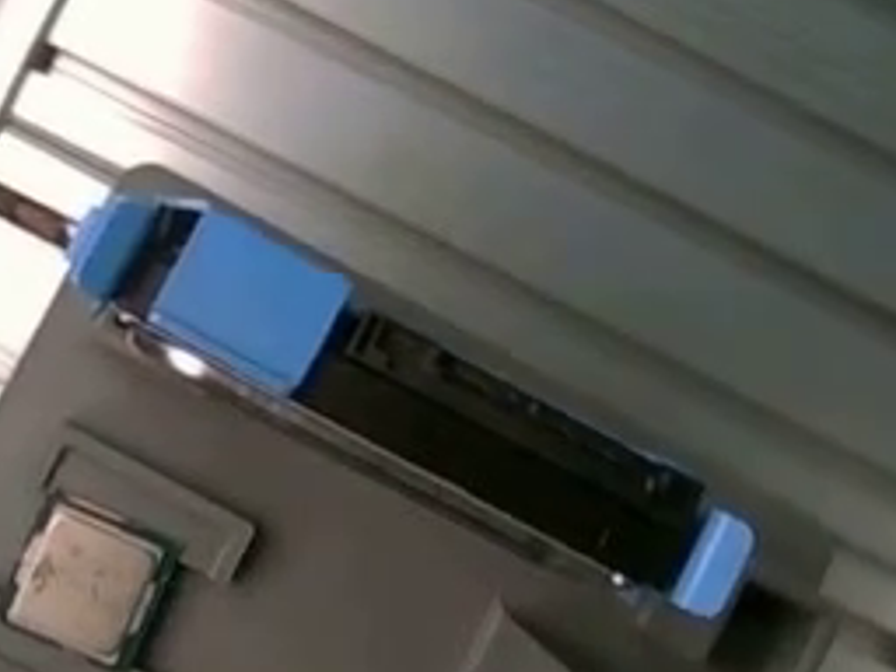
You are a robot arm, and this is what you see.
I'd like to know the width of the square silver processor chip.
Roughly 0.035 meters.
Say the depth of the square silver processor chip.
Roughly 0.350 meters.
